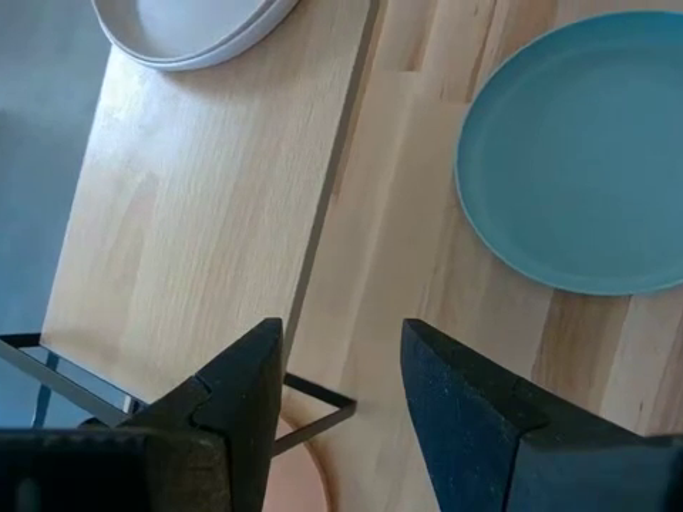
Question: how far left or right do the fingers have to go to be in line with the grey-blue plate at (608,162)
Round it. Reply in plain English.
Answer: That's 19 cm right.

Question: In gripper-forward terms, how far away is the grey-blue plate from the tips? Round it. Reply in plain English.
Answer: About 22 cm along the axis.

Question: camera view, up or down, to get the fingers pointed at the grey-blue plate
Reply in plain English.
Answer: Up from the camera's view.

